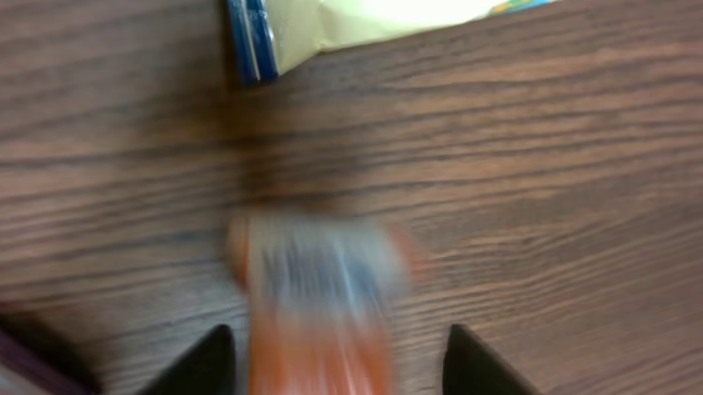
(1) checking depth order, the spot at pixel <119, 252> or the spot at pixel <281, 60> nearer the camera?
Solution: spot at pixel <281, 60>
(2) Can you tell if the spot at pixel <604, 341> is closer to the camera than the spot at pixel <345, 162>?
Solution: no
(3) Which one is less deep in the scene, the spot at pixel <404, 20> or the spot at pixel <677, 281>?
Solution: spot at pixel <404, 20>
(4) how far away is the spot at pixel <487, 337> from the camera in this shot
(Unit: centimeters)
Solution: 19.0
(5) dist the spot at pixel <677, 281> to the spot at pixel <119, 252> (centimeters)?
Solution: 25.4
(6) Estimate how far the spot at pixel <404, 20> lies from the spot at pixel <487, 337> in the physical scene. (Unit: centimeters)
Solution: 14.5
